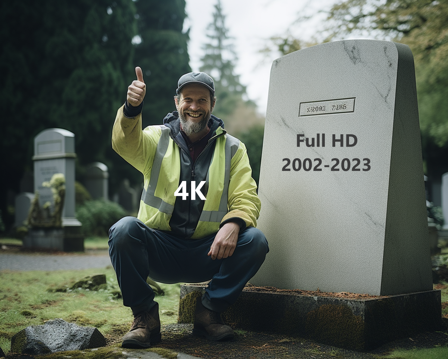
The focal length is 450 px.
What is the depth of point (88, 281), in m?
4.406
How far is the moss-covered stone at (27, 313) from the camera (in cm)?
328.5
